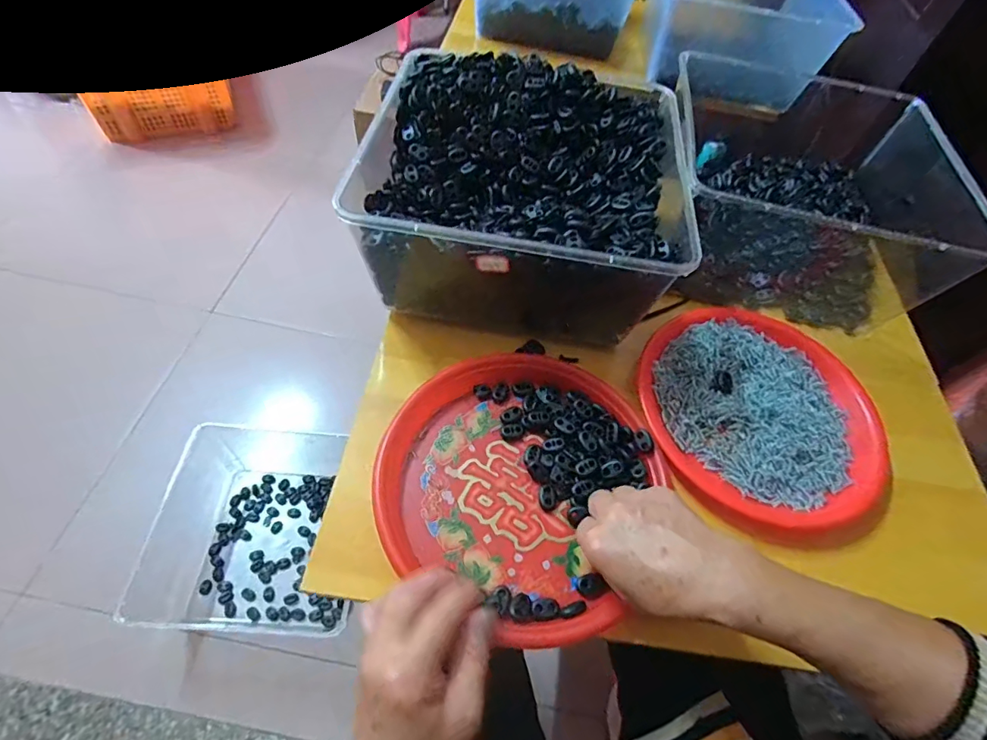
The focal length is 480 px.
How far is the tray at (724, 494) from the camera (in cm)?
45.7
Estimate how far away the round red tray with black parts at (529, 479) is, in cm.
40.8
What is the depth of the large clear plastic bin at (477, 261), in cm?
49.4
